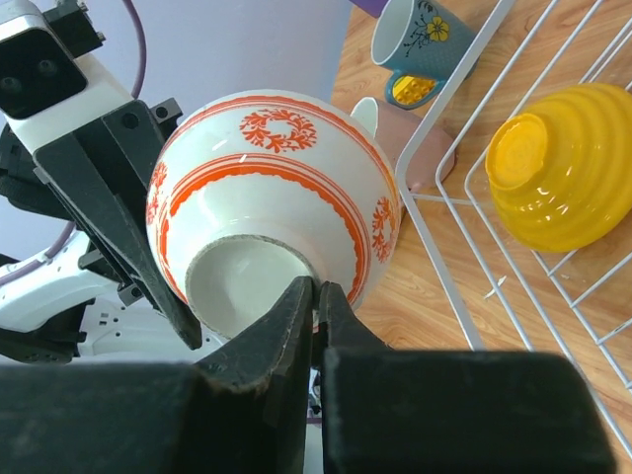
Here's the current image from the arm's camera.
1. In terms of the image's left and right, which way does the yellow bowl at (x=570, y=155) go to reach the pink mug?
left
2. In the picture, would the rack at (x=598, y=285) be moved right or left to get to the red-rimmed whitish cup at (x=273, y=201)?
left
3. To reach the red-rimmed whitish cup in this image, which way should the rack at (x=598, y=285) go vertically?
up
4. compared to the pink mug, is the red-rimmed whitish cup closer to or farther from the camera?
closer
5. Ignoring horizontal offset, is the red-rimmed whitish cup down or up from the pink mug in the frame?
down
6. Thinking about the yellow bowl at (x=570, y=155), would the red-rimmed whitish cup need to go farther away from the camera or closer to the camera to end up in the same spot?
farther
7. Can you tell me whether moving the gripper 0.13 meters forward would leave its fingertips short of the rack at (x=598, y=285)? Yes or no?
No.
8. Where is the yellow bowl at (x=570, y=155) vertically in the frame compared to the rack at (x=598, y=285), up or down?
up
